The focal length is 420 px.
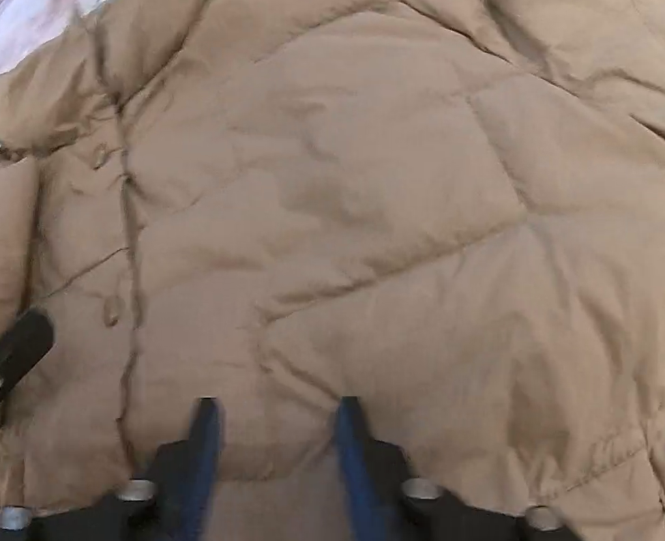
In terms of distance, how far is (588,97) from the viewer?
0.125 m

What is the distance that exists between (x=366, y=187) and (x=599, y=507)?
5.03 inches

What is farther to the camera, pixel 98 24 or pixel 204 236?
pixel 98 24

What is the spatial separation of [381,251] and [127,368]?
11.0cm

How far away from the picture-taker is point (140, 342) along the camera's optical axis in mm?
156

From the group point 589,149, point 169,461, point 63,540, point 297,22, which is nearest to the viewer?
point 63,540

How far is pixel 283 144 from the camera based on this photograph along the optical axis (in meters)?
0.165

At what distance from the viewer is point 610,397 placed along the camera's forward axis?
0.096 metres

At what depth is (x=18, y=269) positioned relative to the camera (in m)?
0.176

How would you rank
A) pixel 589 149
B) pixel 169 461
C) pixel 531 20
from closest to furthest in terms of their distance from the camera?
pixel 169 461 < pixel 589 149 < pixel 531 20

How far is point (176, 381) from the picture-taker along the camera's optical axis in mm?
147

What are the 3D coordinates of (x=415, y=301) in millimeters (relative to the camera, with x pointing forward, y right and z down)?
(127, 26, 9)

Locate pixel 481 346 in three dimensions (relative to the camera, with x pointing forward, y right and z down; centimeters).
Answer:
(11.4, 4.4, 2.1)

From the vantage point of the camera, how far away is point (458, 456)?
10.6 cm

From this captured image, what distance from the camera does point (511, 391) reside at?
107mm

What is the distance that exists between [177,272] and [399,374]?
98mm

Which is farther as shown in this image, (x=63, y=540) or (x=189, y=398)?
(x=189, y=398)

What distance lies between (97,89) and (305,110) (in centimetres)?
13.4

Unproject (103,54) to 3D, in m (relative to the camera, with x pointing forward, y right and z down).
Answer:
(0.196, -0.129, -0.132)

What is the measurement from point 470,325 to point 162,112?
0.186 meters

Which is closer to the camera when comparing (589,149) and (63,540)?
(63,540)

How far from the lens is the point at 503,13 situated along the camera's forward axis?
14.9 cm

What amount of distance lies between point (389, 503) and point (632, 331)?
0.087 metres
